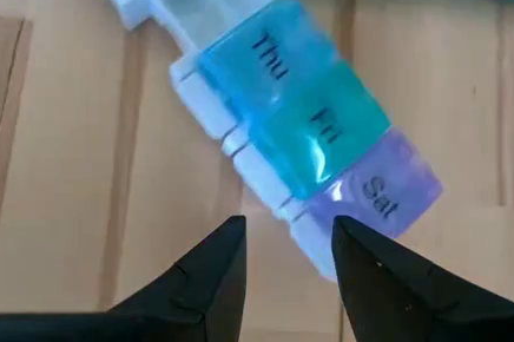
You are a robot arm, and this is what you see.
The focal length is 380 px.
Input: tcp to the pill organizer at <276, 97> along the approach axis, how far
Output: Approx. 0.033 m.
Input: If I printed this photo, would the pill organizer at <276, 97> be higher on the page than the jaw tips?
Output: Yes.
